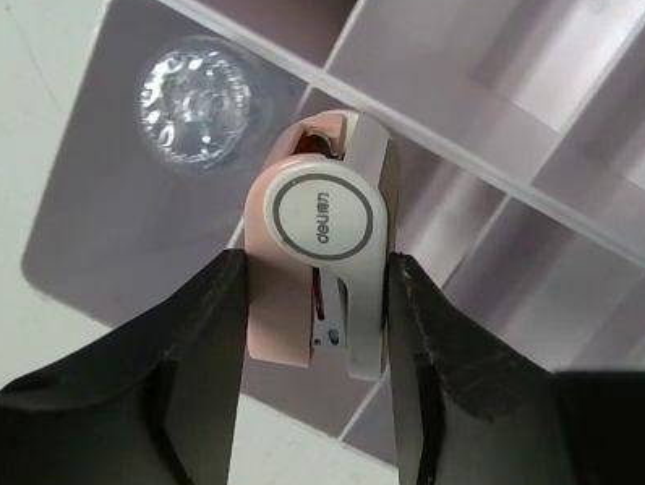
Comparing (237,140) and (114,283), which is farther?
(114,283)

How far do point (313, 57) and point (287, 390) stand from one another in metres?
0.102

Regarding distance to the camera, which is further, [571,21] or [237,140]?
[571,21]

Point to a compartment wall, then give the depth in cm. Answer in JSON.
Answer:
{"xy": [483, 150], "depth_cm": 15.4}

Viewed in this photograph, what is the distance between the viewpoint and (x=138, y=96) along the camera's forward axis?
0.485 ft

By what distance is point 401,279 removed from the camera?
123mm

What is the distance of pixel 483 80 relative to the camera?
23.3cm

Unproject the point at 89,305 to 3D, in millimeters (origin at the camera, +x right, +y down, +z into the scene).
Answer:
(-68, 18, 190)

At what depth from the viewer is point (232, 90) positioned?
0.466 ft

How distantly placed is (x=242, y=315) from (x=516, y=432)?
9.6cm

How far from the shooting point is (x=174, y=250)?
0.202 m

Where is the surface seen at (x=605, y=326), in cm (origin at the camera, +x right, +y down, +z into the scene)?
(10.5, 3.1, 23.5)

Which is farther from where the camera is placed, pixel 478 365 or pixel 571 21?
pixel 571 21

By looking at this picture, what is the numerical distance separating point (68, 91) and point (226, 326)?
28.9 centimetres

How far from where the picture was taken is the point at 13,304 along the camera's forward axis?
423 mm

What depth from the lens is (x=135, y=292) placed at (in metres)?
0.199

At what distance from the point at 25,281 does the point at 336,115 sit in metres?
0.106

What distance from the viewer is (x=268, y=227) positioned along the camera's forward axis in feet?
0.438
